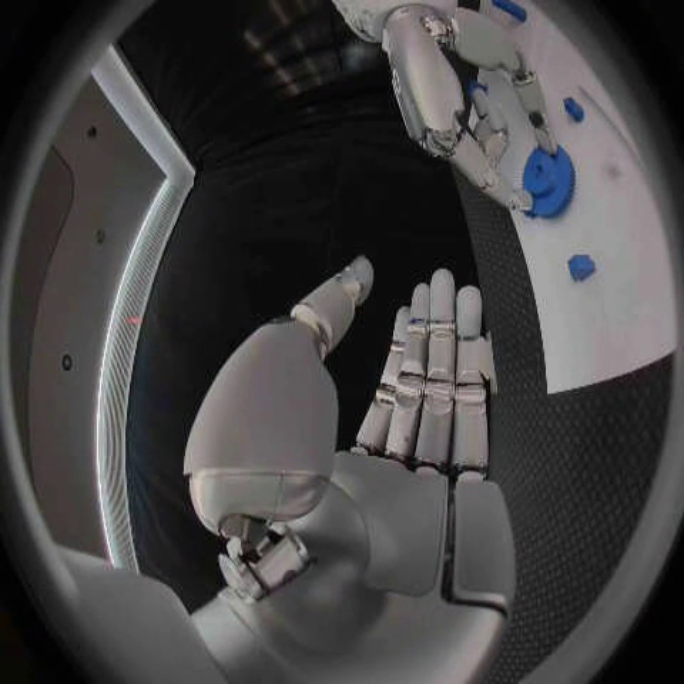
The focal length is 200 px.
> Is the point at <187, 200> or is the point at <254, 225> the farther one from the camera?
The more distant is the point at <187, 200>.
> Estimate how far from the lens the point at <513, 329> is. (in centimetres)
I'd estimate 18.5cm.
> Depth comparison between the point at <262, 282> and the point at <261, 184>: which is farther?
The point at <261, 184> is more distant.
> Tell me the distance from the camera to the point at <260, 252>. (in centimetres)
Roughly 73.9cm from the viewpoint.
> depth from camera for the point at <187, 299>
(in centimetres)
73.9cm, roughly.
> Length of the straight line joining the point at <262, 282> and the point at <187, 200>, in centimetres?
It's about 113.8cm.
> What's the straight distance from the point at <187, 299> over to the point at <513, 329>, in centimetres?
It's about 111.8cm.
> distance from the point at <260, 252> to the point at <261, 184>, in centimetres?
Approximately 43.9cm.
